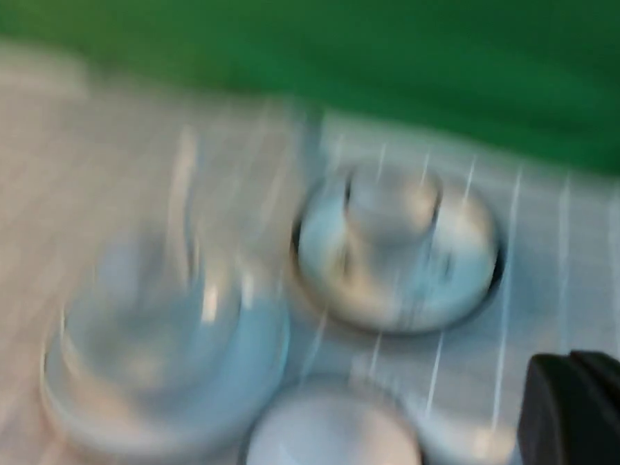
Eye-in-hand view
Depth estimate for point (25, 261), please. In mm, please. Maybe 632 mm.
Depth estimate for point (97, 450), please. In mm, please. Maybe 448 mm.
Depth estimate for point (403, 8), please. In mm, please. Maybe 611 mm.
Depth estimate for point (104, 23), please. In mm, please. Maybe 722 mm.
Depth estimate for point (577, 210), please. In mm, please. Maybe 713 mm.
